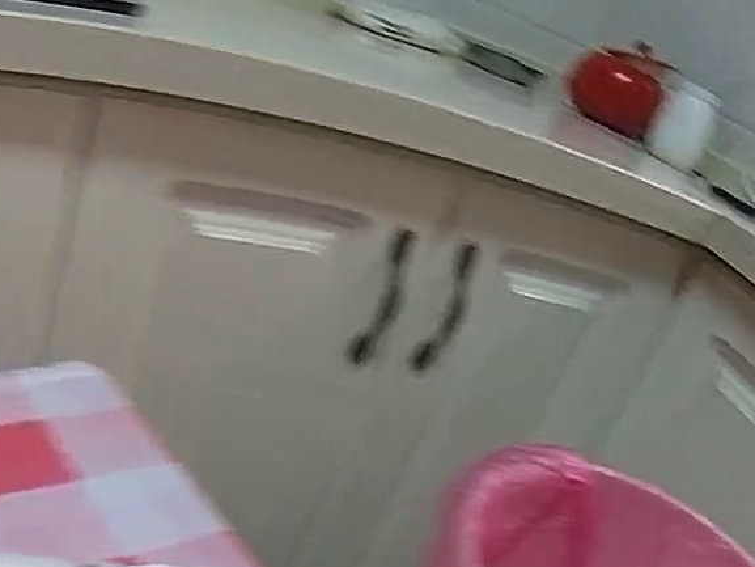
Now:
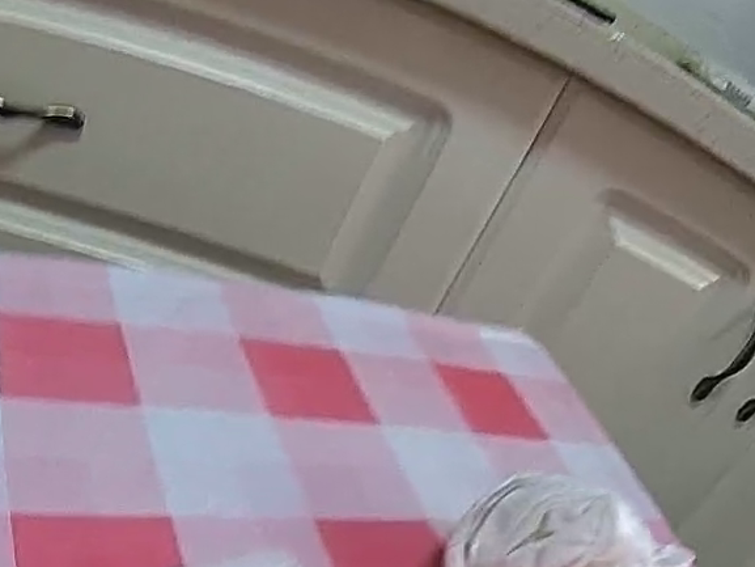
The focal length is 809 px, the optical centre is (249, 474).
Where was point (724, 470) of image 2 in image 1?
[425, 422]
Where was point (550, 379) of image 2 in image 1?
[102, 408]
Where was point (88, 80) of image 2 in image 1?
out of view
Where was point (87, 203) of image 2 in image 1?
out of view
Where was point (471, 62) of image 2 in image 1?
out of view
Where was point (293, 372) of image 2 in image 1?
out of view
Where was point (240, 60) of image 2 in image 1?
out of view
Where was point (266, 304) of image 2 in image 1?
out of view
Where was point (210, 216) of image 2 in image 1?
out of view
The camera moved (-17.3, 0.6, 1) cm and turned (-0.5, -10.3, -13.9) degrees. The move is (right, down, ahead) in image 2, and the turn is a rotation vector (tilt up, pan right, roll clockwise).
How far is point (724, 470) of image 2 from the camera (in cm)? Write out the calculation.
Same point in image 1: (425, 422)
Lens distortion: too large to triangulate
Depth by eye ≈ 72.0 cm
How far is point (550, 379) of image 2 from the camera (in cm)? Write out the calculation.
Same point in image 1: (102, 408)
Lens distortion: too large to triangulate
Depth by eye ≈ 47.4 cm
